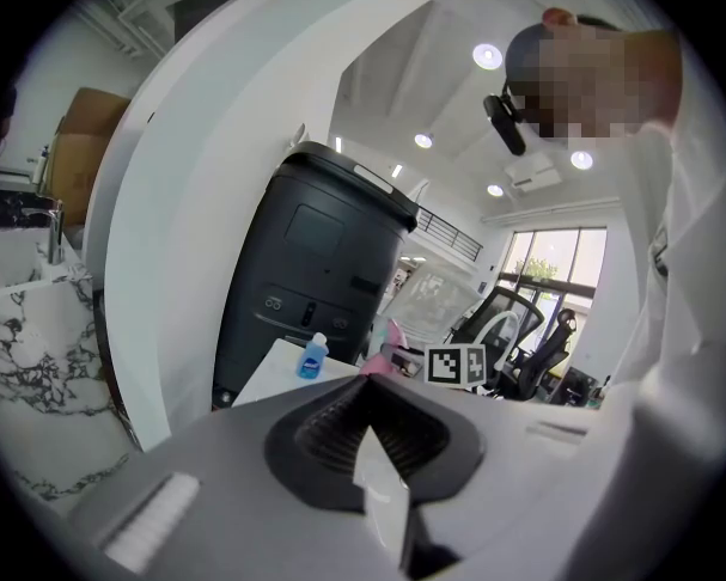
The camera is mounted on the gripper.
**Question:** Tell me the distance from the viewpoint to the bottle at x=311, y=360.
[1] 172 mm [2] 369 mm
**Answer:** 2

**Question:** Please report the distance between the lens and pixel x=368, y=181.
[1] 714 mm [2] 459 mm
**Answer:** 2

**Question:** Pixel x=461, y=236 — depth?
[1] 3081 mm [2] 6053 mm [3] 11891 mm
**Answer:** 2

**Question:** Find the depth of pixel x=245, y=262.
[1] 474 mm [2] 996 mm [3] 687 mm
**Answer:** 1

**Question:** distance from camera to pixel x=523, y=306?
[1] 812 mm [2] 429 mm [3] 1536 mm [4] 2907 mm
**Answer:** 1

